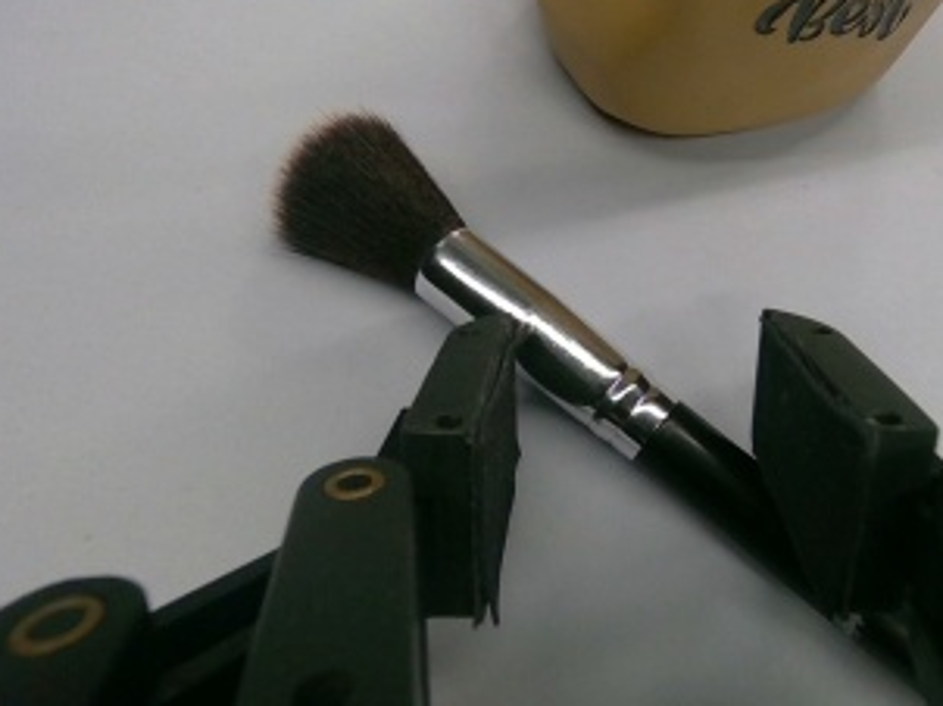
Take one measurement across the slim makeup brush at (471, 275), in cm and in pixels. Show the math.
Real size ~ 8.9 cm
Opposite edges: (295, 156), (753, 465)
Size in the image = sqrt((753 - 295)**2 + (465 - 156)**2) = 552 px
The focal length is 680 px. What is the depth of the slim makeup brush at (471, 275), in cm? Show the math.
Depth = focal length * real size / size in the image = 680 * 8.9 / 552 = 11.0 cm
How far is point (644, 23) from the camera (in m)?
0.12
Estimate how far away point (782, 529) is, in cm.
9.5
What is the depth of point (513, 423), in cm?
9.0
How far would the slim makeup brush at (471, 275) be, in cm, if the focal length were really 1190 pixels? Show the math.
Depth = focal length * real size / size in the image = 1190 * 8.9 / 552 = 19.2 cm
